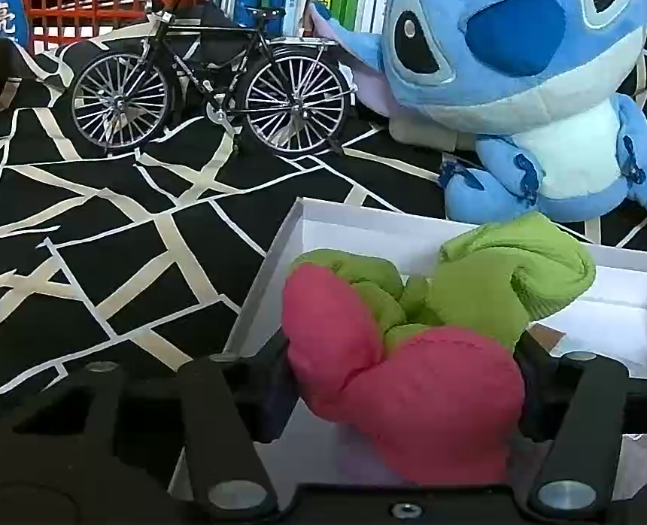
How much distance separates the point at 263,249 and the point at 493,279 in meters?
0.149

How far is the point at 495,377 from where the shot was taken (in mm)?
107

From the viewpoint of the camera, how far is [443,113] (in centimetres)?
28.5

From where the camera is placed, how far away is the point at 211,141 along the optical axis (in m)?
0.356

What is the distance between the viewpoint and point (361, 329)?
12.2 cm

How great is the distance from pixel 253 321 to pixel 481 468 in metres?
0.101

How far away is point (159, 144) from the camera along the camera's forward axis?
0.351 metres

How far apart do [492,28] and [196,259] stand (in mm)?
174

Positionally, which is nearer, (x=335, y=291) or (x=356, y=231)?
(x=335, y=291)

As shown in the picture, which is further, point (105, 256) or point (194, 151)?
point (194, 151)

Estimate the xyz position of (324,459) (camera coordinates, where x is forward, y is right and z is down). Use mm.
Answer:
(177, -1, 65)

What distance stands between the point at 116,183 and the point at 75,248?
64mm

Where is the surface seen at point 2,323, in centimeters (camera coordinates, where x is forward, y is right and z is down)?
(21.1, -13.7, 2.9)

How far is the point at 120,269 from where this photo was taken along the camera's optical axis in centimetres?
24.8

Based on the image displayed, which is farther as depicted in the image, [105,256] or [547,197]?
[547,197]

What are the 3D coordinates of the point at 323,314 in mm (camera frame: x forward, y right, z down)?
(123, 0, 11)

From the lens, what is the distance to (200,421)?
80 millimetres

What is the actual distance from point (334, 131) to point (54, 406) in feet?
0.977

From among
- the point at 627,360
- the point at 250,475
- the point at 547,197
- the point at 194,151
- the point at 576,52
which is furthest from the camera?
the point at 194,151

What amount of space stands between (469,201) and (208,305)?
14.9 centimetres

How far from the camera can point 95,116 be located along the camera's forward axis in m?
0.327

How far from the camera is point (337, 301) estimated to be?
125 mm

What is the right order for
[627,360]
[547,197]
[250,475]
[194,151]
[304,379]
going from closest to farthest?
[250,475] < [304,379] < [627,360] < [547,197] < [194,151]
